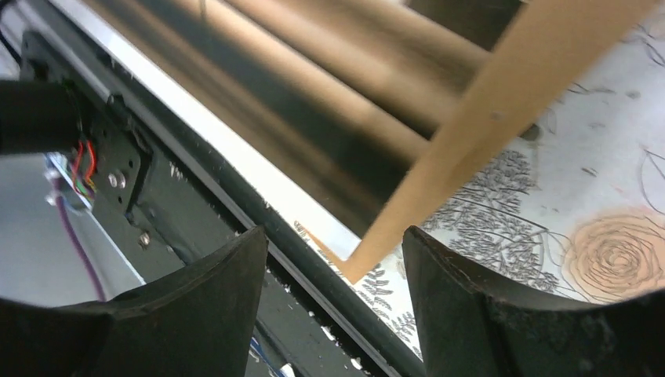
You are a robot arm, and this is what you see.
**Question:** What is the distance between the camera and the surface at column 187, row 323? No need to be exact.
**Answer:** 3 inches

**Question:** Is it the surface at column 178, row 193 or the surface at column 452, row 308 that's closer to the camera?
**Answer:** the surface at column 452, row 308

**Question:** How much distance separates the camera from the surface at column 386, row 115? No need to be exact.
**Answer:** 7 inches

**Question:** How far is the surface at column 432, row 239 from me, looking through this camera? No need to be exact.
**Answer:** 5 inches

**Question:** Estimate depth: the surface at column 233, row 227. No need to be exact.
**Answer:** 10 inches

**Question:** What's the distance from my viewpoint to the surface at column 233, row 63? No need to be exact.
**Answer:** 8 inches

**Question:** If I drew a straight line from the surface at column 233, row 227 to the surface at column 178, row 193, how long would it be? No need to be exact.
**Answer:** 2 inches

